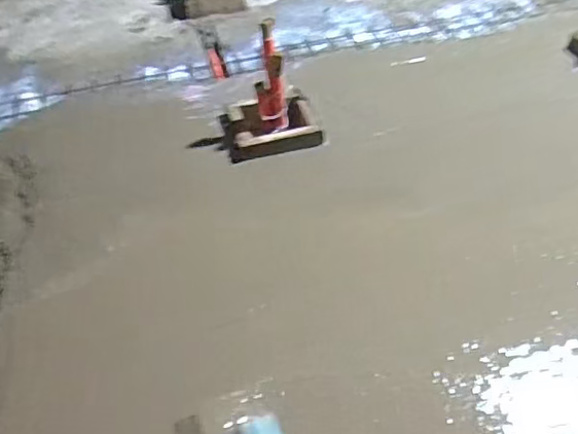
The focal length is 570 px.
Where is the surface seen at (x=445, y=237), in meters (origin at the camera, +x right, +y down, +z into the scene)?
(0.242, 0.031, 0.885)

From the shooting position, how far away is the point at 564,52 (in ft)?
3.94

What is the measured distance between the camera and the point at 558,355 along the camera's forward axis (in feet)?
2.32

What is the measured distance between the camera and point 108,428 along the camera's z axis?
2.216 ft

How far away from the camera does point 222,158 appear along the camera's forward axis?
101.0 centimetres

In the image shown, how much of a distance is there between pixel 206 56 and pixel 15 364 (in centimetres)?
89.3

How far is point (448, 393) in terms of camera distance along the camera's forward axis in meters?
0.67

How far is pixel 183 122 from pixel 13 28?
0.76 metres

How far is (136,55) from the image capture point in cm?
139.1

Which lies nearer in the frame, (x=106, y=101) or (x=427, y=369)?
(x=427, y=369)

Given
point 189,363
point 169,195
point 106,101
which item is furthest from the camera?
point 106,101

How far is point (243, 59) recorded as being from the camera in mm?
1353

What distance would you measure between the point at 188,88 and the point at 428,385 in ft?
2.57

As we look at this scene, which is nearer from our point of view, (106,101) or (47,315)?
(47,315)

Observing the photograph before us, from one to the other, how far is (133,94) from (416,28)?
2.256 feet

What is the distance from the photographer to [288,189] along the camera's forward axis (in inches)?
37.74

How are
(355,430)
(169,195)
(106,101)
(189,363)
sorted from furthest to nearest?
1. (106,101)
2. (169,195)
3. (189,363)
4. (355,430)

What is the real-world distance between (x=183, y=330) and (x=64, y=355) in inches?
6.05

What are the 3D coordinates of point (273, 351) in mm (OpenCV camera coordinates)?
(-21, 173, 737)

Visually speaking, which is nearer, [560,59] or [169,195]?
[169,195]

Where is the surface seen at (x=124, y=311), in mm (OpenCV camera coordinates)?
(-228, 131, 795)

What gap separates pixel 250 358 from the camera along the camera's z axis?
2.379ft

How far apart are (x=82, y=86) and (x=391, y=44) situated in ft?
2.33
